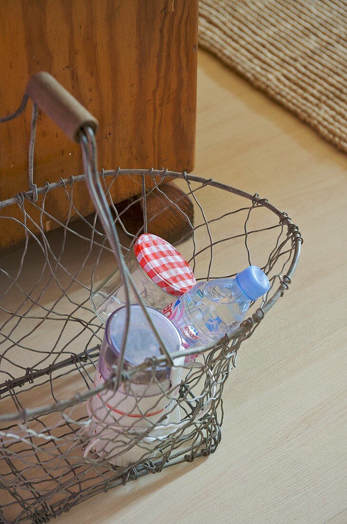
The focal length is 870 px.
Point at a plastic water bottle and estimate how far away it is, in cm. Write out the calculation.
Position in the image: (216, 307)
Edges: (178, 330), (266, 276)
Size in pixels = √((266 − 178)² + (330 − 276)²) = 103 px
True size ≈ 10.5 cm
Distance = focal length × true size ÷ size in pixels = 870 × 10.5 ÷ 103 = 88.7 cm
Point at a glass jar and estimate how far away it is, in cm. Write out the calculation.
Position in the image: (143, 383)
Edges: (127, 426), (148, 307)
Size in pixels = √((148 − 127)² + (426 − 307)²) = 121 px
True size ≈ 11.3 cm
Distance = focal length × true size ÷ size in pixels = 870 × 11.3 ÷ 121 = 81.2 cm
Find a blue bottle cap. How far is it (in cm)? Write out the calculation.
Position in the image: (253, 282)
Edges: (243, 270), (262, 294)
Size in pixels = √((262 − 243)² + (294 − 270)²) = 31 px
True size ≈ 3.0 cm
Distance = focal length × true size ÷ size in pixels = 870 × 3.0 ÷ 31 = 84.2 cm
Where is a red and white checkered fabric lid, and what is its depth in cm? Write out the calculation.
Position in the image: (163, 265)
Edges: (138, 237), (188, 289)
Size in pixels = √((188 − 138)² + (289 − 237)²) = 72 px
True size ≈ 7.8 cm
Distance = focal length × true size ÷ size in pixels = 870 × 7.8 ÷ 72 = 94.2 cm
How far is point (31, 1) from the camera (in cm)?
89.5
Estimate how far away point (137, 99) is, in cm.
105.1
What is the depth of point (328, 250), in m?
1.25
